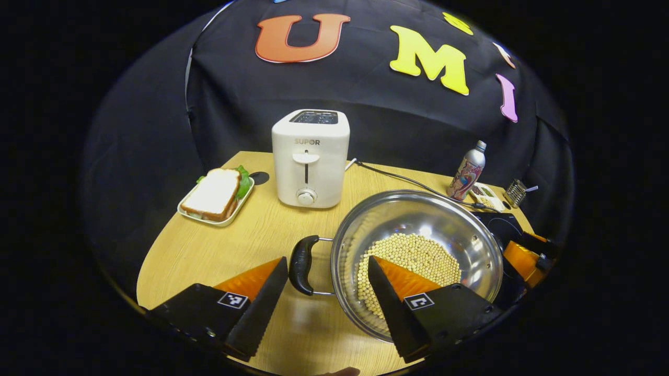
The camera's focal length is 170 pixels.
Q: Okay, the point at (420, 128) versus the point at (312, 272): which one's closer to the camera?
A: The point at (312, 272)
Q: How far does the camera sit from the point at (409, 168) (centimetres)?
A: 61.4 centimeters
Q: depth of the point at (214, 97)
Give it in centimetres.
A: 36.9 centimeters
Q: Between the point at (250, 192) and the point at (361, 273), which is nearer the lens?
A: The point at (361, 273)
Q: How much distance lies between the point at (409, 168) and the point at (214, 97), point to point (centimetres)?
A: 79.5 centimeters
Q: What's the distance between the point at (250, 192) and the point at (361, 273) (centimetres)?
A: 25.8 centimeters
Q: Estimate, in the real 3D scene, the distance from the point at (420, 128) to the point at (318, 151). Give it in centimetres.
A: 48.9 centimeters
